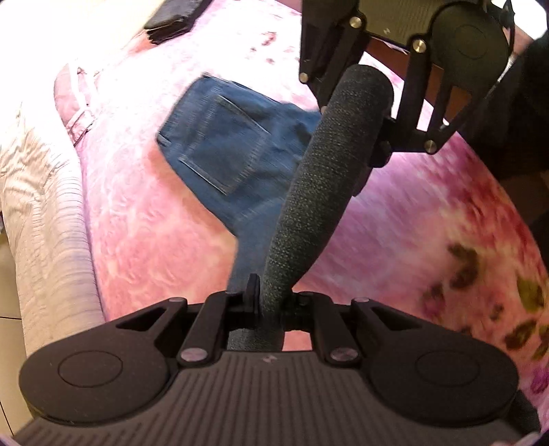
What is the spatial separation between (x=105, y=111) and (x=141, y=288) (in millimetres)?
715

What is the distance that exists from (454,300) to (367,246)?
0.140 meters

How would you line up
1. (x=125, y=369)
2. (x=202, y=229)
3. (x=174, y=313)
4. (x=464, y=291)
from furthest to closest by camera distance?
(x=202, y=229), (x=464, y=291), (x=174, y=313), (x=125, y=369)

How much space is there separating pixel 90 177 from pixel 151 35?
575 mm

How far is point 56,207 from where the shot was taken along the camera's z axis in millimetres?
552

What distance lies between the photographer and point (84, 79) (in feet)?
2.432

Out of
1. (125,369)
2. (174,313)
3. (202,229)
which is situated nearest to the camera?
(125,369)

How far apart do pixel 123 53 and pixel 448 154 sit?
1.212 m

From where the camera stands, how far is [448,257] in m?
0.270

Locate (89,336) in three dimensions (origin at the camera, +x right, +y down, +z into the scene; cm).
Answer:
(-5.9, 3.4, 6.0)

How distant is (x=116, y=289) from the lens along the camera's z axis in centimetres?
50.2

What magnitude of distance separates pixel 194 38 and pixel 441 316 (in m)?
0.911

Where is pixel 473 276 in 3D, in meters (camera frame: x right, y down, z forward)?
(0.256, 0.061, 0.250)

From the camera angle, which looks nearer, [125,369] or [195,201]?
[125,369]

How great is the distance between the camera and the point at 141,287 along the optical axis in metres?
0.471

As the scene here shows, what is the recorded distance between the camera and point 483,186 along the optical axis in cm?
26.1

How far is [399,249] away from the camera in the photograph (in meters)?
0.294

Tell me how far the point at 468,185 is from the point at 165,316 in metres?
0.370

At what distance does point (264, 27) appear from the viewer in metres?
0.495

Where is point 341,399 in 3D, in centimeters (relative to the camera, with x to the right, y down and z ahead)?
(1.5, 3.8, 4.7)

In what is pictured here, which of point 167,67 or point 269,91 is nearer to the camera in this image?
point 269,91

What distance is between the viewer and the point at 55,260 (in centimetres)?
48.7

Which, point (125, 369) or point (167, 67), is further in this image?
point (167, 67)
